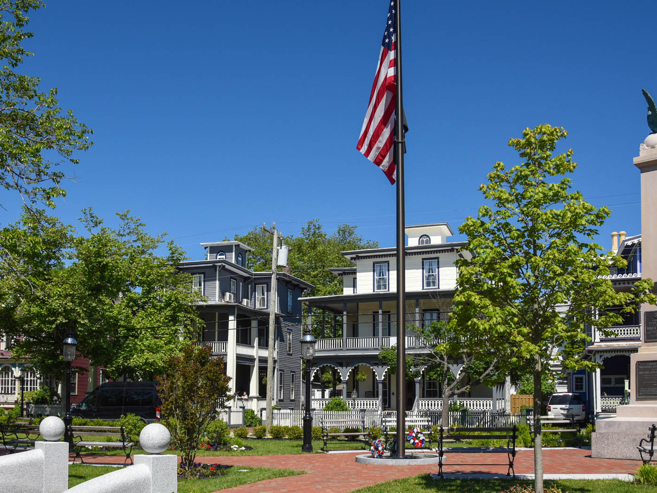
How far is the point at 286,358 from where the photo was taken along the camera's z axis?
49.5 m

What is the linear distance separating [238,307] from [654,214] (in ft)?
97.9

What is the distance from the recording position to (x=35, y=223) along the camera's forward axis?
17399 mm

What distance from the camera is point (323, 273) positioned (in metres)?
65.2

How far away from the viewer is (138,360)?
31764 mm

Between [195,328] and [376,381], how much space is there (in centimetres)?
1310

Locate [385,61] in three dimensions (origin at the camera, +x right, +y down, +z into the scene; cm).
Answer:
(125, -409, 1507)

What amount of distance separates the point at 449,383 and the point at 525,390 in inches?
259

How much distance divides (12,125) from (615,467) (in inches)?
640

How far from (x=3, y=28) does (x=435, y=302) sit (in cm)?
2817

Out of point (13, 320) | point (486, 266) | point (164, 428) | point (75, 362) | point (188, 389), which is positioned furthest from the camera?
point (75, 362)

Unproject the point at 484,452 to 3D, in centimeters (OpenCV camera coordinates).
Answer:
(343, 454, 1510)

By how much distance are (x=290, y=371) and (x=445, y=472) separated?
121 feet

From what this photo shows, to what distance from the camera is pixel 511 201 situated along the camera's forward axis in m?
10.2

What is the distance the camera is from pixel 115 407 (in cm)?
3146

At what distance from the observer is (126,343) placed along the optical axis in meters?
32.3

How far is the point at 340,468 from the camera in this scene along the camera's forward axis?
15.2 metres

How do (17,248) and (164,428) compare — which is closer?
(164,428)

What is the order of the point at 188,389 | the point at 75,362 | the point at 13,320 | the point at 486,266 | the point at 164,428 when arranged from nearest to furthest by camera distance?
the point at 164,428, the point at 486,266, the point at 188,389, the point at 13,320, the point at 75,362

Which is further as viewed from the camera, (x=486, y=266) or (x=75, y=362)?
(x=75, y=362)

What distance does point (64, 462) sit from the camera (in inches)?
361

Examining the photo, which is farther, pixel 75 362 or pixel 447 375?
pixel 75 362

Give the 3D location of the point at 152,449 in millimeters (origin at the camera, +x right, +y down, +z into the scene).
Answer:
(-1974, 2278, 7439)
